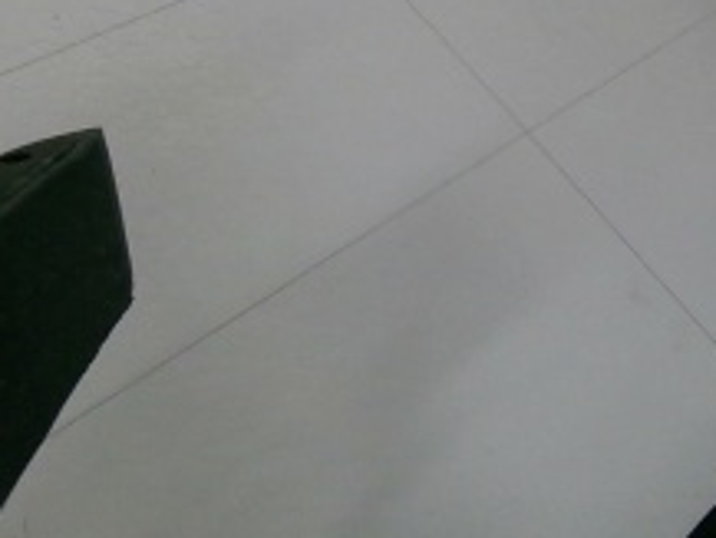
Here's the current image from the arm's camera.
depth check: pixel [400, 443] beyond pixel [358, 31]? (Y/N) N
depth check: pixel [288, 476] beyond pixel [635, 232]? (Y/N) N
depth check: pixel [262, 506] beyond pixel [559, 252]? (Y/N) N
